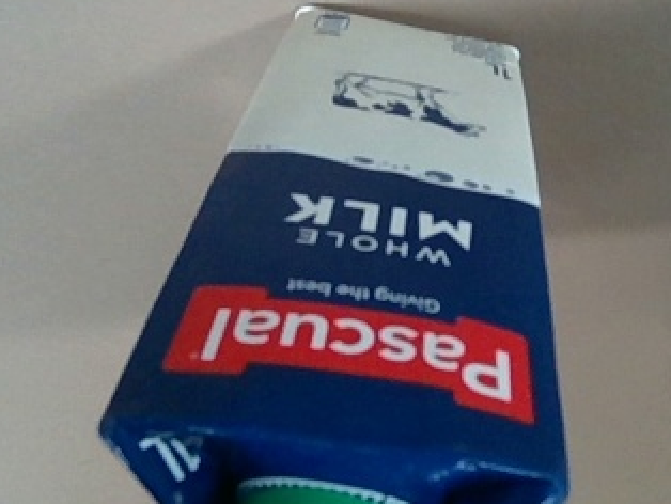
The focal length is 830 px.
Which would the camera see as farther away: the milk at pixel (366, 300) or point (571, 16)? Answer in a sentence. When the milk at pixel (366, 300) and point (571, 16) are compared by camera distance, the farther is point (571, 16).
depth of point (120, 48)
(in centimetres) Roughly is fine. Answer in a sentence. The depth of point (120, 48) is 29 centimetres.
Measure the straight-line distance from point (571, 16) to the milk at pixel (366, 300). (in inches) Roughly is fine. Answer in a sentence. The real-world distance between point (571, 16) and the milk at pixel (366, 300) is approximately 7 inches.
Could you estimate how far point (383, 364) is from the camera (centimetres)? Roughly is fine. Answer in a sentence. Seen from the camera, point (383, 364) lies at a depth of 12 centimetres.
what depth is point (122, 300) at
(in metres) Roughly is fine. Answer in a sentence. Point (122, 300) has a depth from the camera of 0.35 metres.
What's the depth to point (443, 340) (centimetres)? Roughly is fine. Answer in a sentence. Point (443, 340) is at a depth of 12 centimetres.
